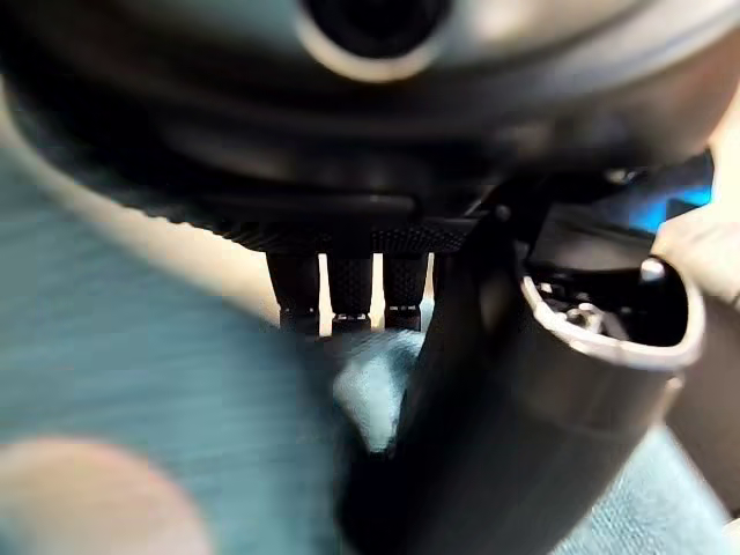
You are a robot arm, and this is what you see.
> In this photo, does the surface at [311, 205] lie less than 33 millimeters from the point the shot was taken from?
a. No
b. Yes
a. No
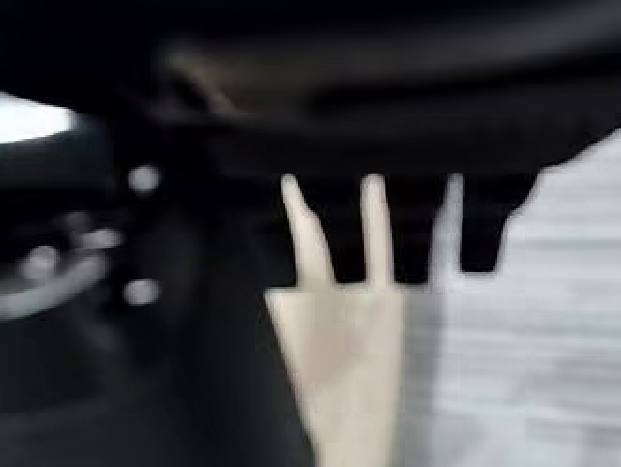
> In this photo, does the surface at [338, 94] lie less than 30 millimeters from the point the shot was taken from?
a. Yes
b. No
b. No
